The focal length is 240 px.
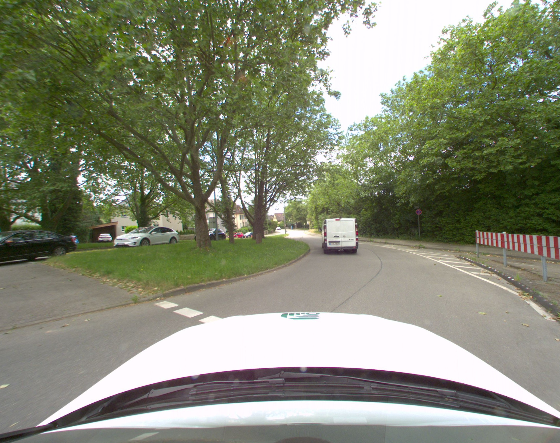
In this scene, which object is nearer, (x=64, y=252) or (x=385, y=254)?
(x=385, y=254)

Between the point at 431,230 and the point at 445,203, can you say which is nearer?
the point at 445,203

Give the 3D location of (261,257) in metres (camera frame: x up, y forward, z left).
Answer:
(-1.47, 10.01, 0.75)

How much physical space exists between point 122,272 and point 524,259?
14854mm

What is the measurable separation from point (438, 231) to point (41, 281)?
66.2ft

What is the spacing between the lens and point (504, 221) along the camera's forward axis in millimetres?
11956

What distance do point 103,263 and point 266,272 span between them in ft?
16.8

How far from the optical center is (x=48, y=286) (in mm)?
5998

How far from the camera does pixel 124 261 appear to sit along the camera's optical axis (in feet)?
27.7

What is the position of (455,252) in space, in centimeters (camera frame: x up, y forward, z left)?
(-165, 1225, -957)

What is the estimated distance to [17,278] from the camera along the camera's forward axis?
23.2ft

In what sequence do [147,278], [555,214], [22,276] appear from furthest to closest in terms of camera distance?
[555,214] → [22,276] → [147,278]

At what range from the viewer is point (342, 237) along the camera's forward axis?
39.8ft

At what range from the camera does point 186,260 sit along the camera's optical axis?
9069 millimetres

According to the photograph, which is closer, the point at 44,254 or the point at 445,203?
the point at 44,254

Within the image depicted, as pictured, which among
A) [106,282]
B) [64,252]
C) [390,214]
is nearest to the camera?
[106,282]

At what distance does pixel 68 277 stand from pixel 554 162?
18056mm

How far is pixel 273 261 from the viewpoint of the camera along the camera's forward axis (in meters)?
8.88

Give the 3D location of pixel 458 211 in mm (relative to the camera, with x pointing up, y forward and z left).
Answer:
(616, 14738, -11658)

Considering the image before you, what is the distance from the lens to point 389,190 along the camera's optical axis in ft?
68.9

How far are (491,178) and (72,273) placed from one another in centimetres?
1952

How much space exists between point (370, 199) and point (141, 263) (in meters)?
22.2

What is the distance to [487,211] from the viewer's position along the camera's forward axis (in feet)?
42.2
